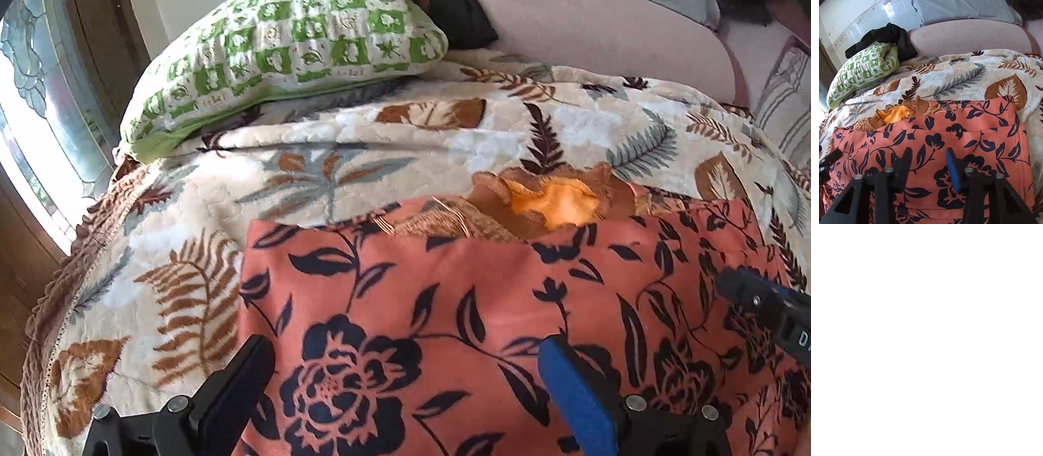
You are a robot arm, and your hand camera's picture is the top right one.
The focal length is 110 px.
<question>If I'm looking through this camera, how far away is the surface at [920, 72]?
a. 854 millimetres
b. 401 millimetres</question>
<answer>b</answer>
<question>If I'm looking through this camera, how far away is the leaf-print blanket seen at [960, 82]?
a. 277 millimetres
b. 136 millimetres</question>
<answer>a</answer>
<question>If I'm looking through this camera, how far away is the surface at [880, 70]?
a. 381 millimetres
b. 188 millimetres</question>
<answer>a</answer>
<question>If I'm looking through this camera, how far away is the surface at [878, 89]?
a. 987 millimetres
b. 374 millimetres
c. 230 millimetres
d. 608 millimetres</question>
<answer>b</answer>
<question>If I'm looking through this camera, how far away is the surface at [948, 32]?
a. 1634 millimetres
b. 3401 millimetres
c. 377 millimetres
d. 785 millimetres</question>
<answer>c</answer>
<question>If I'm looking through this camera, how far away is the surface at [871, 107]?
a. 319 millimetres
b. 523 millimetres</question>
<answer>a</answer>
